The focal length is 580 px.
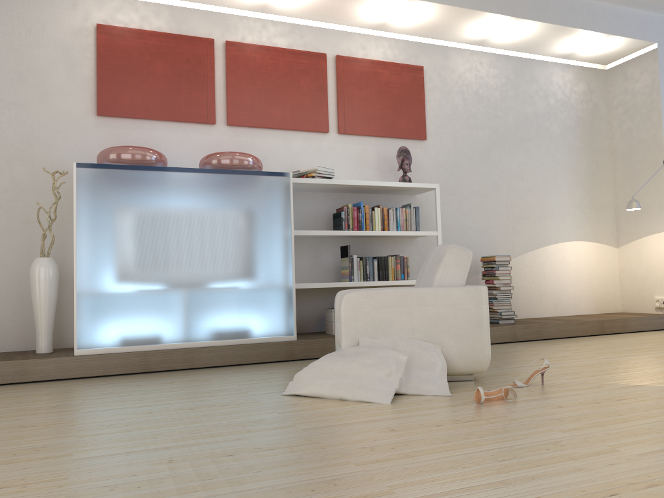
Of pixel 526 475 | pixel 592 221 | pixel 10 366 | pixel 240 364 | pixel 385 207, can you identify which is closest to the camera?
pixel 526 475

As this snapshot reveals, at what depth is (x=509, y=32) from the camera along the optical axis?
20.1 ft

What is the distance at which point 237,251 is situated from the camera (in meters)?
4.59

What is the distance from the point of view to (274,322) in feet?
15.3

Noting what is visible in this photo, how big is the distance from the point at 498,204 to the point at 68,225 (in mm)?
4386

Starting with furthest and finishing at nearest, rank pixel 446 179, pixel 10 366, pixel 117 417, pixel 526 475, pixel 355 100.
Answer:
pixel 446 179 > pixel 355 100 > pixel 10 366 > pixel 117 417 > pixel 526 475

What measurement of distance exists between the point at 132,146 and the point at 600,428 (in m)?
3.71

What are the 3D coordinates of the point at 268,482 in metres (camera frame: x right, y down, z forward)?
(-0.20, 0.74, 1.81)

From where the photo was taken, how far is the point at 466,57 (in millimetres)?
6392

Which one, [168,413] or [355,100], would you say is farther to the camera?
[355,100]

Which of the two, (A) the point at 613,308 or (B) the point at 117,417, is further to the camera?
(A) the point at 613,308

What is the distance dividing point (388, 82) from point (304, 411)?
4.09 metres

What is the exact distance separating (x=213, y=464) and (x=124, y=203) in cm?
277

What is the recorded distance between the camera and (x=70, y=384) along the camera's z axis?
387cm

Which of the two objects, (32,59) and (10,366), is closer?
(10,366)

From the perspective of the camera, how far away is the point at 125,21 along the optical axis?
16.5 feet

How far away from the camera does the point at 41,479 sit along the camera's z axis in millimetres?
1910

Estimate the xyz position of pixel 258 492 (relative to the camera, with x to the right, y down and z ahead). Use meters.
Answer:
(-0.22, 0.73, 1.73)

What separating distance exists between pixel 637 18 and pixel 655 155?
5.08 feet

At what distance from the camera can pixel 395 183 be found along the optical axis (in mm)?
5424

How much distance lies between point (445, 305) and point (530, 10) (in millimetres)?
3930

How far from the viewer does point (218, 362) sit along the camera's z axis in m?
4.44

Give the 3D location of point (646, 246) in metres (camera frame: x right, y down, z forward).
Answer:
(3.65, -0.03, 6.67)
